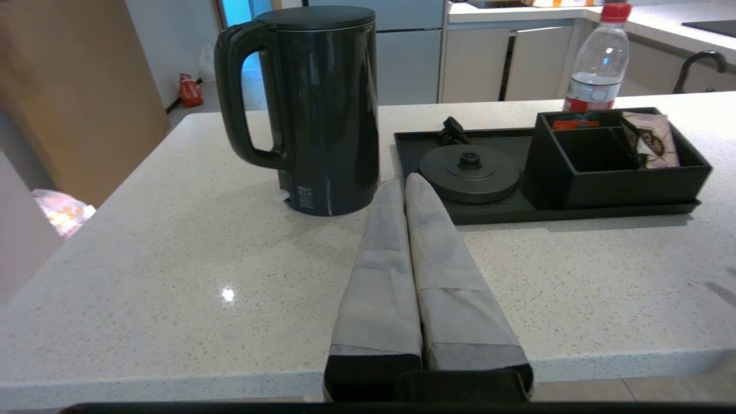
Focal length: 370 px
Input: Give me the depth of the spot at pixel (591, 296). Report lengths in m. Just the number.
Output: 0.37
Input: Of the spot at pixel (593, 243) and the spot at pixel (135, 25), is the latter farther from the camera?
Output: Yes
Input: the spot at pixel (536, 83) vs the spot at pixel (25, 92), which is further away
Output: spot at pixel (536, 83)
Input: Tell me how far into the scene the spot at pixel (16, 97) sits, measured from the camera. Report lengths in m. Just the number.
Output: 1.51
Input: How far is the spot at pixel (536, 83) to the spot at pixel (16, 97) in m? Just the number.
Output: 2.39
